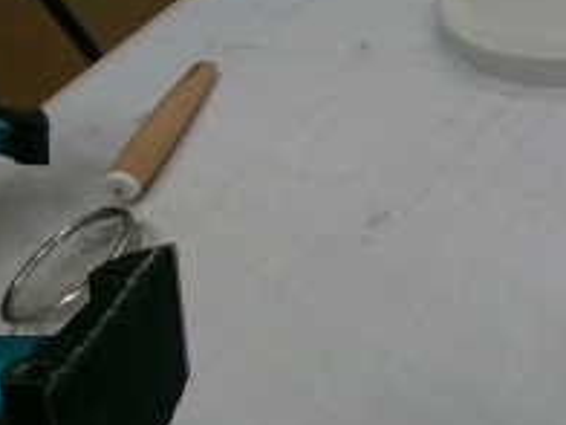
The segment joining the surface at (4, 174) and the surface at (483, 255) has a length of 15.6 inches.
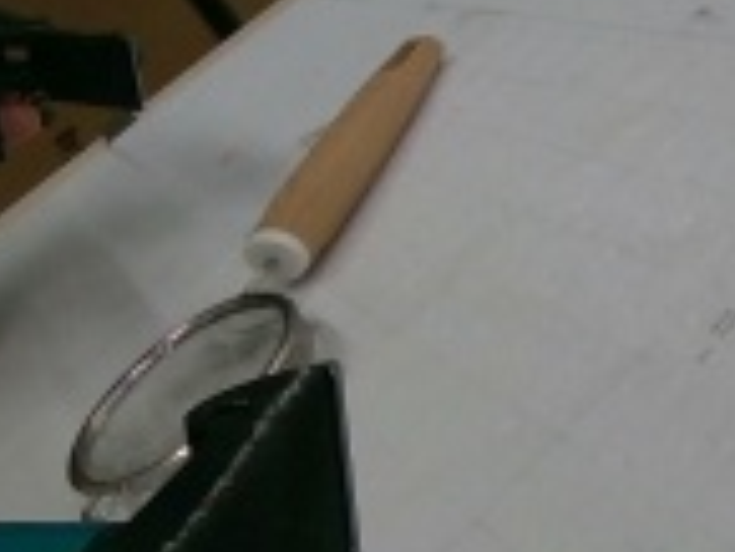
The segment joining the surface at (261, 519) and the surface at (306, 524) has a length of 0.4 inches.
